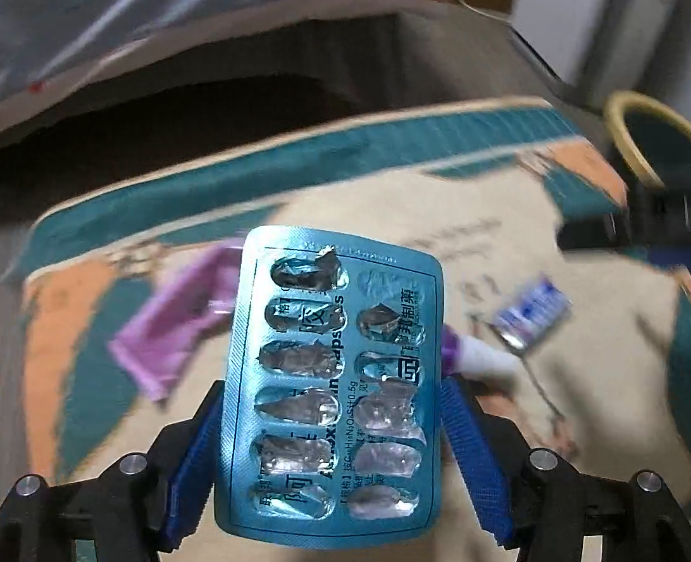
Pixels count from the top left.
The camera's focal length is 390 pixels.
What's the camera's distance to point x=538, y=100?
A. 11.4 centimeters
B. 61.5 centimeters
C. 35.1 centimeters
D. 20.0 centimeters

C

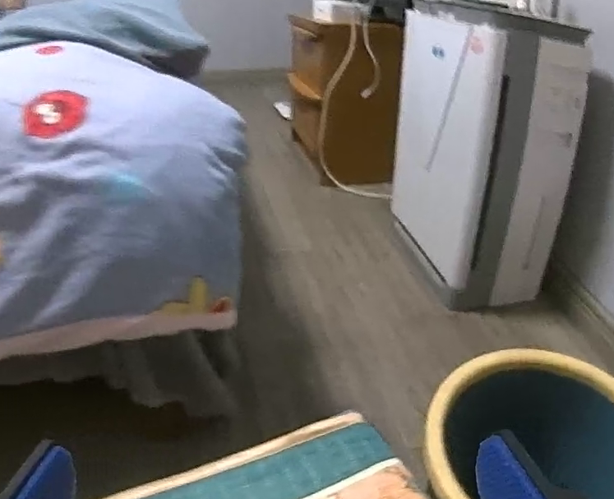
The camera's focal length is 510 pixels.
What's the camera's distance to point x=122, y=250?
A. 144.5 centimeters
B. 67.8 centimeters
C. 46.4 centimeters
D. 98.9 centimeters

C

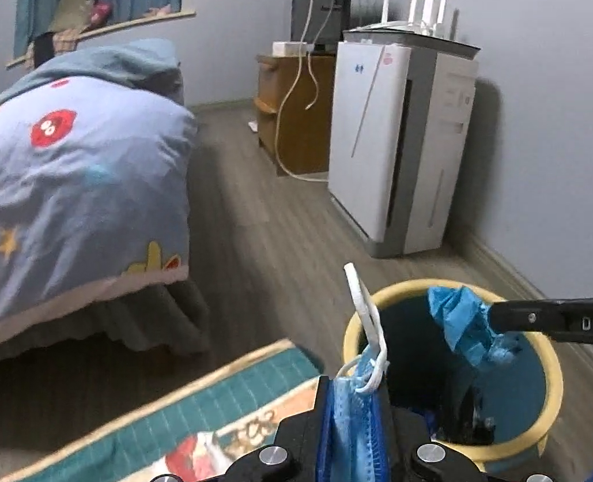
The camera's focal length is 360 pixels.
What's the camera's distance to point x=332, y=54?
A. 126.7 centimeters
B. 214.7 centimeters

A

